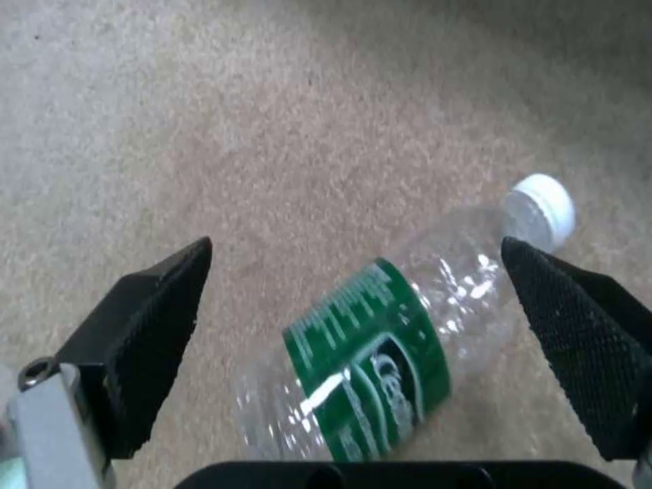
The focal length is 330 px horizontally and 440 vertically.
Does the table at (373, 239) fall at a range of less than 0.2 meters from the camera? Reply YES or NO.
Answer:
I can't spot any table.
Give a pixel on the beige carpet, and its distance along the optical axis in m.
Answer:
(284, 109), 0.25 meters
